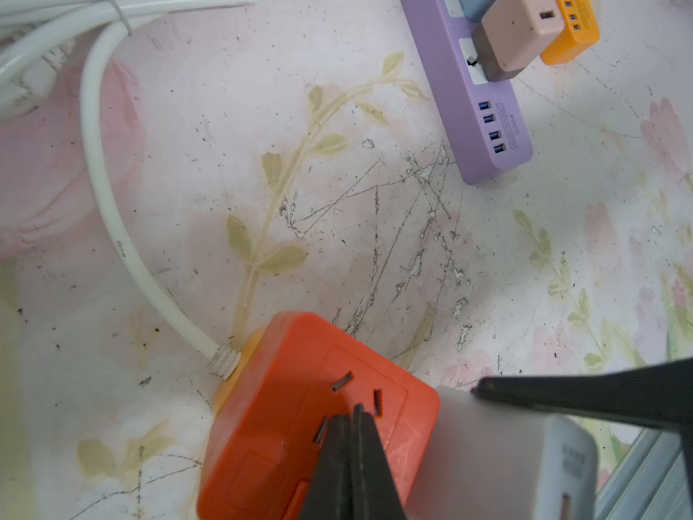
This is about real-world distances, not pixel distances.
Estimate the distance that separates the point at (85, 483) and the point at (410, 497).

Just about 14.2 cm.

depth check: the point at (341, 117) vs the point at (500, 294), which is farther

That's the point at (500, 294).

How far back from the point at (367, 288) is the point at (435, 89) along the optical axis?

Just about 3.9 cm.

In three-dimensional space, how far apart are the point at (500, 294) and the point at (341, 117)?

Best guess: 17.5 cm.

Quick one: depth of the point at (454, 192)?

24.8 cm from the camera.

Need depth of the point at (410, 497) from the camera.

The depth is 11.4 cm.

